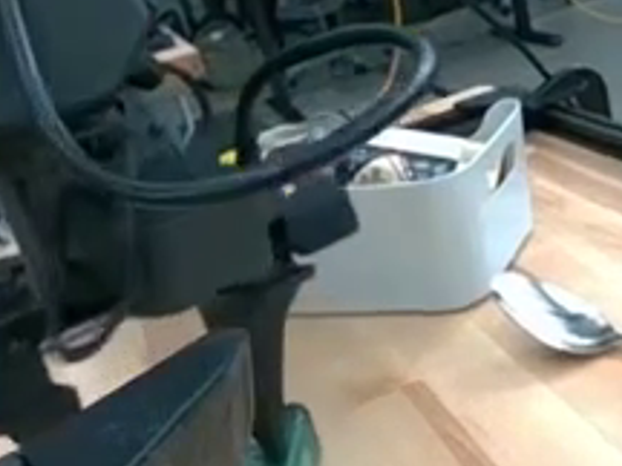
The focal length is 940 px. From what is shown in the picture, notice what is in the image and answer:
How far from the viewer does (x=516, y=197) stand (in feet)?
1.824

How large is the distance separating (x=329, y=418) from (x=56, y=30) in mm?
263

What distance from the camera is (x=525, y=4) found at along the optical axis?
476.6cm

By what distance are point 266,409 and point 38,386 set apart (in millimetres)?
94

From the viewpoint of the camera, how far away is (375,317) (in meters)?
0.548

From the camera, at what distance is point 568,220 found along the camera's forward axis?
59.4cm

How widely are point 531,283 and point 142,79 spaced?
270mm

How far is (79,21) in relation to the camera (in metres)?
0.261

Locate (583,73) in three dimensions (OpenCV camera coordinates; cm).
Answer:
(23.6, -13.8, 78.5)

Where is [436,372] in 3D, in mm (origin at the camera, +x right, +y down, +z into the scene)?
(65, 71, 475)

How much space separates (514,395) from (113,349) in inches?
11.14

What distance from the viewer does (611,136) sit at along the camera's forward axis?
0.678 metres

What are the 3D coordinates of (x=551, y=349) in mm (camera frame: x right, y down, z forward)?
(122, 59, 462)

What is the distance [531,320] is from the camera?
46.0 cm

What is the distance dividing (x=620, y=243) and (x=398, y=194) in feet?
0.487

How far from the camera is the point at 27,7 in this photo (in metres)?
0.258

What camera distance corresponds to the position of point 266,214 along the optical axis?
1.032 feet

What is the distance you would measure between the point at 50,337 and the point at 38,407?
2.3 centimetres
